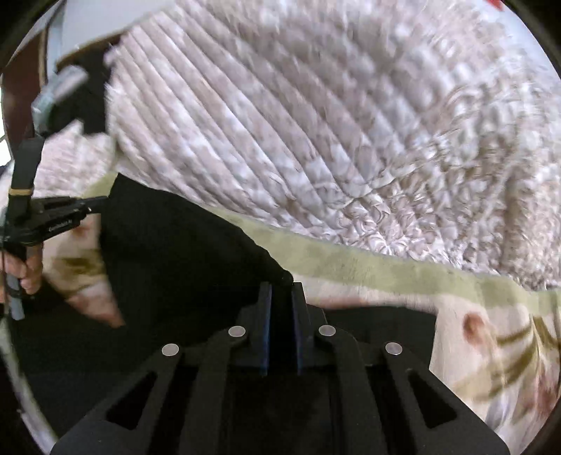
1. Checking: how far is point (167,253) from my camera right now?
I'd say 16.6 centimetres.
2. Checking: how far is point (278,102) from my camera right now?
I'd say 26.9 centimetres.
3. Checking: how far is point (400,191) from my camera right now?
I'd say 26.0 centimetres.
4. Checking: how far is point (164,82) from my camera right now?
I'd say 29.2 centimetres.
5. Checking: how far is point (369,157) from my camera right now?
I'd say 23.8 centimetres.
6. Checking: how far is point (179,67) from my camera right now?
I'd say 27.5 centimetres.
